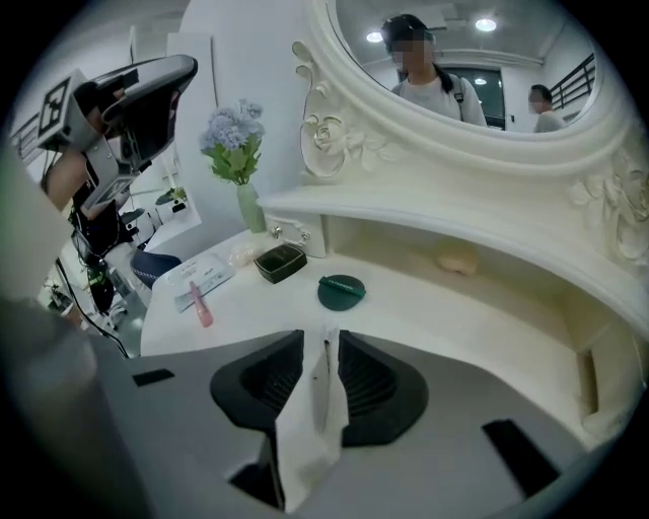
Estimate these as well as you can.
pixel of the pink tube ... (202, 303)
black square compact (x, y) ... (280, 263)
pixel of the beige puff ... (459, 263)
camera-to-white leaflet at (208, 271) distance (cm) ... 24.1
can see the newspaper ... no
